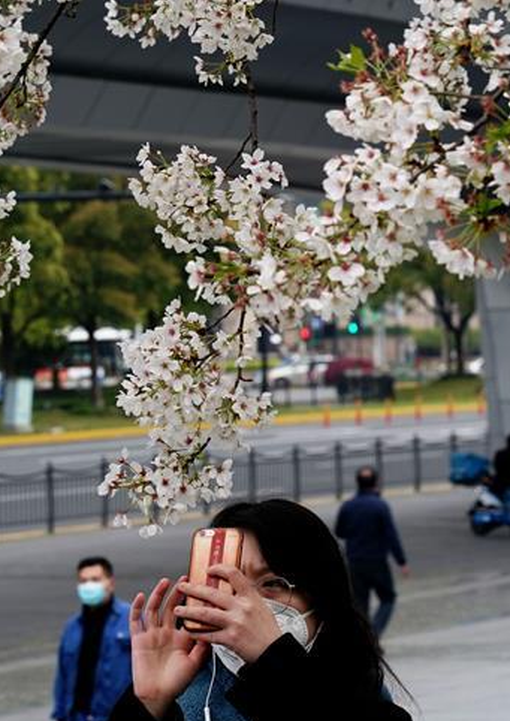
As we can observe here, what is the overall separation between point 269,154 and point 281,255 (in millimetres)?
21657

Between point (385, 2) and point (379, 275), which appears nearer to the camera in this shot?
point (379, 275)

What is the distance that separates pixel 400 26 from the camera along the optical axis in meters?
23.4

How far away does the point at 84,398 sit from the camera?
80055mm

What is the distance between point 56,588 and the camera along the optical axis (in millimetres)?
27555

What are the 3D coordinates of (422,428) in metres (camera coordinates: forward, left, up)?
(67.95, -4.95, -2.01)

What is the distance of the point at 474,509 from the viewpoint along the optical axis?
3328cm

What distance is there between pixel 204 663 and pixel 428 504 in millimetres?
36395

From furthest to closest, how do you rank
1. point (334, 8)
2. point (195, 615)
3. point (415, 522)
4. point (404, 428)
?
point (404, 428) → point (415, 522) → point (334, 8) → point (195, 615)

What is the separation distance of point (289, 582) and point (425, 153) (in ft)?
3.05

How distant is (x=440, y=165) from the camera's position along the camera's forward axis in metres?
4.28

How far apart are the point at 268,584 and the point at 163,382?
1.52 m

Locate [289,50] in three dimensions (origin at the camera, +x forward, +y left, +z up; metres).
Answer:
(23.26, -0.35, 3.16)

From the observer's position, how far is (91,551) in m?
32.2

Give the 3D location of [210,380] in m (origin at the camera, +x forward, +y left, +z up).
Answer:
(5.49, 0.11, -0.05)

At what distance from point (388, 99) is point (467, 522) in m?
32.3

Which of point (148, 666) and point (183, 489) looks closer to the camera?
point (148, 666)

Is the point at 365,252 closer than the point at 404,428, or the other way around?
the point at 365,252

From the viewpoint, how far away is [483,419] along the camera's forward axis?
73070 millimetres

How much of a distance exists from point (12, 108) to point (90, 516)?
31.7 metres

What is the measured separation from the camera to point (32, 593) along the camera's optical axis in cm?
2709

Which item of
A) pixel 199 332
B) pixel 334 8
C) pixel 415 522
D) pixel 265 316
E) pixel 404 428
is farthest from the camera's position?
pixel 404 428

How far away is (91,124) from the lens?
76.2 feet
